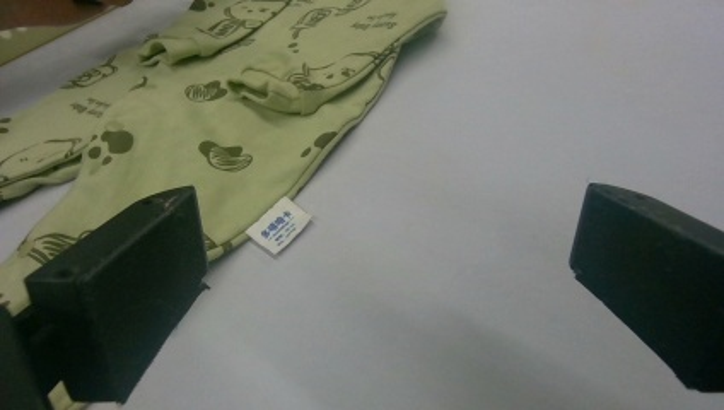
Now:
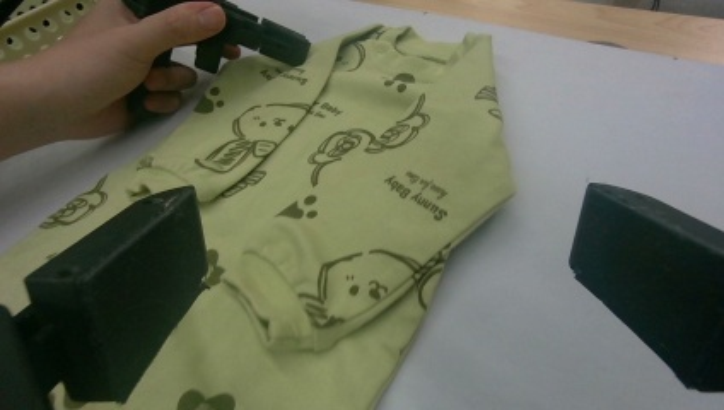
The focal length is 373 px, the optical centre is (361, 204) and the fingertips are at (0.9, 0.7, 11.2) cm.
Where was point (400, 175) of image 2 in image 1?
[362, 20]
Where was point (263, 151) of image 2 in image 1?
[252, 25]
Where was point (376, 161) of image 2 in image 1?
[343, 18]
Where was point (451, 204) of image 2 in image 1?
[399, 18]
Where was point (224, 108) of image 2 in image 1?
[215, 7]
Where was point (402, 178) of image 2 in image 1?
[363, 21]
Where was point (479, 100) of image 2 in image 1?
out of view
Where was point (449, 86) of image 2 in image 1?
out of view
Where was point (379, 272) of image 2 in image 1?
[349, 64]
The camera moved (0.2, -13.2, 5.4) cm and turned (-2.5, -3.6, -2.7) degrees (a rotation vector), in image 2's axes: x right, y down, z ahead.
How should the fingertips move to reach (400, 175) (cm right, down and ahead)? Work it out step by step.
Match in image 1: (362, 20)
Lens distortion: small
Corrected for the turn = (362, 20) rotated by (2.5, 3.6, 2.7) degrees = (395, 0)
Shift in y = 0 - 175 = -175 px
Pixels from centre = 0 - 204 = -204 px
Depth = (focal length * move down - pixels from centre * move ahead) / shift = (373 * (-13.2) - (-204) * 5.4) / (-175) = (-4923.6 - (-1101.6)) / (-175) = -3822 / (-175) = 21.8 cm
Right of the camera = (x - centre x) * depth / focal length = (400 - 361) * 21.8 / 373 = 2.3 cm
Down from the camera = (y - centre y) * depth / focal length = (175 - 204) * 21.8 / 373 = -1.7 cm
Offset = (right, down, depth) - fingertips = (2.3, -1.7, 21.8) - (0.9, 0.7, 11.2) = (1.4, -2.4, 10.6) cm
Between the fingers? no
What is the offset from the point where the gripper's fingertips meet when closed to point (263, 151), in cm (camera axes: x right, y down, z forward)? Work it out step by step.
Match in image 1: (252, 25)
Lens distortion: small
Corrected for the turn = (252, 25) rotated by (2.5, 3.6, 2.7) degrees = (284, 3)
Shift in y = 3 - 151 = -148 px
Pixels from centre = 3 - 204 = -201 px
Depth = (focal length * move down - pixels from centre * move ahead) / shift = (373 * (-13.2) - (-201) * 5.4) / (-148) = (-4923.6 - (-1085.4)) / (-148) = -3838.2 / (-148) = 25.9 cm
Right of the camera = (x - centre x) * depth / focal length = (263 - 361) * 25.9 / 373 = -6.8 cm
Down from the camera = (y - centre y) * depth / focal length = (151 - 204) * 25.9 / 373 = -3.7 cm
Offset = (right, down, depth) - fingertips = (-6.8, -3.7, 25.9) - (0.9, 0.7, 11.2) = (-7.7, -4.4, 14.7) cm
Between the fingers? no
